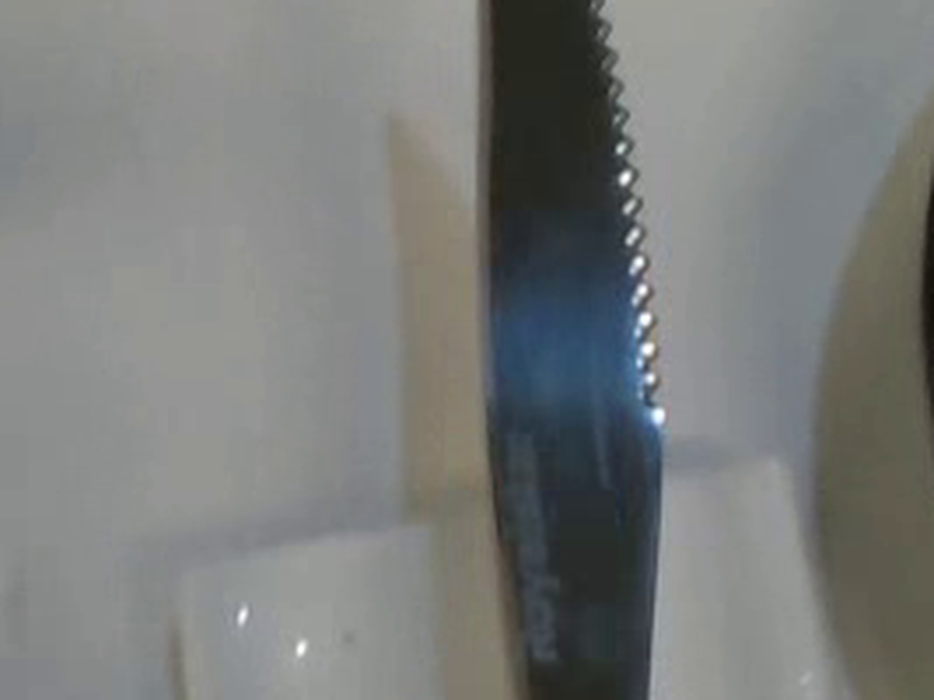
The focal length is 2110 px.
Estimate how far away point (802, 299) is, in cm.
26.3
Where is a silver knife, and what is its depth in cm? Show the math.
Location: (568, 292)
Edge pixels: (487, 421), (659, 417)
Span in pixels = √((659 - 487)² + (421 - 417)²) = 172 px
Actual span ≈ 1.4 cm
Distance from the camera = focal length · actual span / span in pixels = 2110 · 1.4 / 172 = 17.2 cm
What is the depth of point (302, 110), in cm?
28.6
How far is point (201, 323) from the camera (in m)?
0.281
